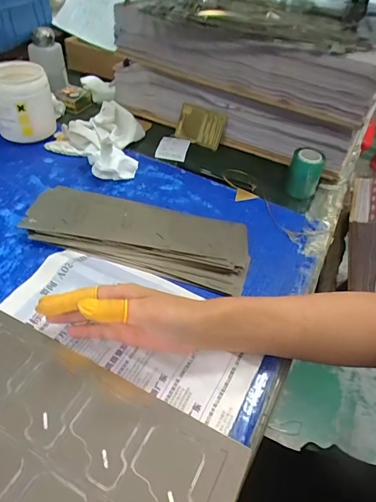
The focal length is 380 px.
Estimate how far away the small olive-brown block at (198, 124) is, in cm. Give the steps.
Endpoints: (178, 119), (223, 133)
Physical size ~ 8.6 cm
Apparent size = sqrt((223 - 178)**2 + (133 - 119)**2) = 47 px
Depth = focal length * physical size / apparent size = 380 * 8.6 / 47 = 69.5 cm
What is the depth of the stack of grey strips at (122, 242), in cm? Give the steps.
Endpoints: (30, 206), (248, 267)
Physical size ~ 30.0 cm
Apparent size = sqrt((248 - 30)**2 + (267 - 206)**2) = 226 px
Depth = focal length * physical size / apparent size = 380 * 30.0 / 226 = 50.4 cm
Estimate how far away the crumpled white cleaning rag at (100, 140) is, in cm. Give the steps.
Endpoints: (55, 133), (134, 177)
Physical size ~ 15.3 cm
Apparent size = sqrt((134 - 55)**2 + (177 - 133)**2) = 90 px
Depth = focal length * physical size / apparent size = 380 * 15.3 / 90 = 64.6 cm
